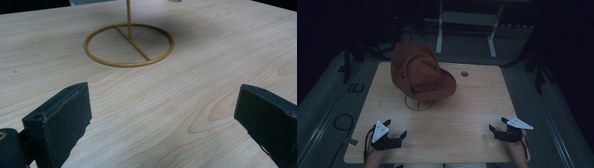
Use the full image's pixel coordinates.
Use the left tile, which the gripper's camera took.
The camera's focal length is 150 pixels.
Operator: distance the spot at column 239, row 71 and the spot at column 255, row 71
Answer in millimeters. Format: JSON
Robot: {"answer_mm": 24}
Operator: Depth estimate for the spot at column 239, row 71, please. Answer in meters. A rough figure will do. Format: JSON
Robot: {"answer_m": 0.22}
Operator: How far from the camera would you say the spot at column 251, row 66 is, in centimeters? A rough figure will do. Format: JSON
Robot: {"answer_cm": 23}
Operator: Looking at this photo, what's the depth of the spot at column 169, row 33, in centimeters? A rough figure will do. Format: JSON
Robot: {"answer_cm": 30}
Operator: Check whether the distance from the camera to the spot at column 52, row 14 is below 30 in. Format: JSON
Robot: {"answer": true}
